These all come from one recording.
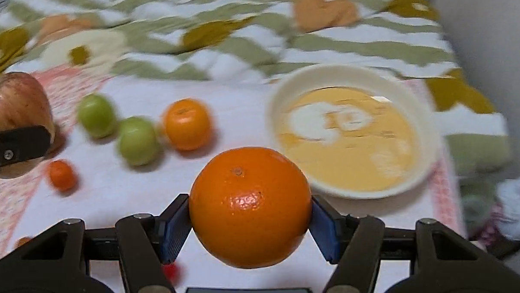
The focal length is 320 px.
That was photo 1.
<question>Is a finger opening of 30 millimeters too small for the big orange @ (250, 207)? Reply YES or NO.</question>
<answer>YES</answer>
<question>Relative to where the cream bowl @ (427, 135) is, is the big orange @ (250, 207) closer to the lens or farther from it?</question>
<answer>closer</answer>
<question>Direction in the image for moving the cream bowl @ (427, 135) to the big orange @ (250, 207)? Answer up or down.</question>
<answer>down</answer>
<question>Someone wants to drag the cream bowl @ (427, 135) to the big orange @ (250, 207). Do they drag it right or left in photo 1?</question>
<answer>left</answer>
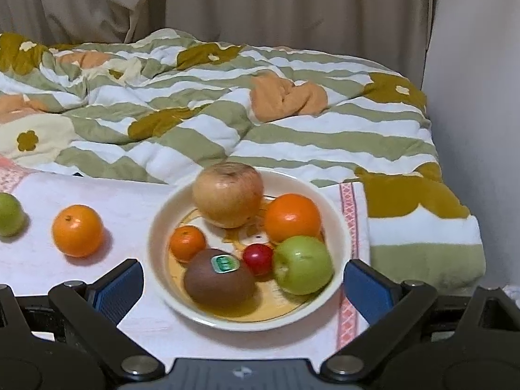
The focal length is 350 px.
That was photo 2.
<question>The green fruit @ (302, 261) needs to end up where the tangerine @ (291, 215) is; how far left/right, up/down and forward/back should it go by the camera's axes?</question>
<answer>left 2 millimeters, up 34 millimeters, forward 47 millimeters</answer>
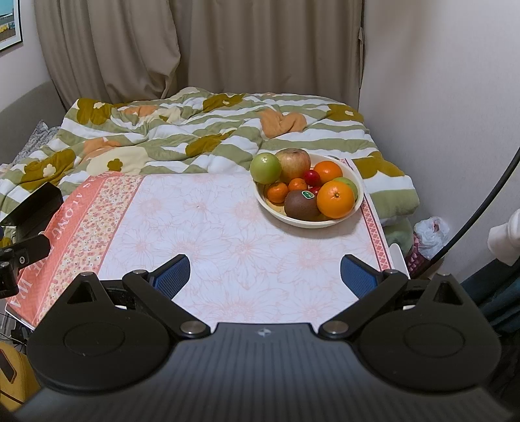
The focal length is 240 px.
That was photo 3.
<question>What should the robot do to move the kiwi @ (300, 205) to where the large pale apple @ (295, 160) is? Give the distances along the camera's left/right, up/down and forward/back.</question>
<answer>left 2 millimeters, up 79 millimeters, forward 48 millimeters</answer>
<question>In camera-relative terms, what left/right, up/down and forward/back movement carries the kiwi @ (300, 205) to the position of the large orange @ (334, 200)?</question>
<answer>right 46 millimeters, up 9 millimeters, back 32 millimeters</answer>
